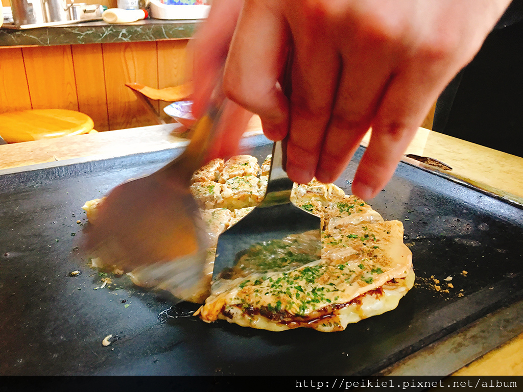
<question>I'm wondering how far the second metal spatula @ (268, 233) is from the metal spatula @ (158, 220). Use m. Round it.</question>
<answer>0.08 meters.</answer>
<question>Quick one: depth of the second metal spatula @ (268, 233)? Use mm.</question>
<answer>325 millimeters.</answer>
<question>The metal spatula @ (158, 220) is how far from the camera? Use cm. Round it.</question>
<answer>35 centimeters.</answer>
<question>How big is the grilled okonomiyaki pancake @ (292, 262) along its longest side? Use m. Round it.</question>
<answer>0.20 meters.</answer>
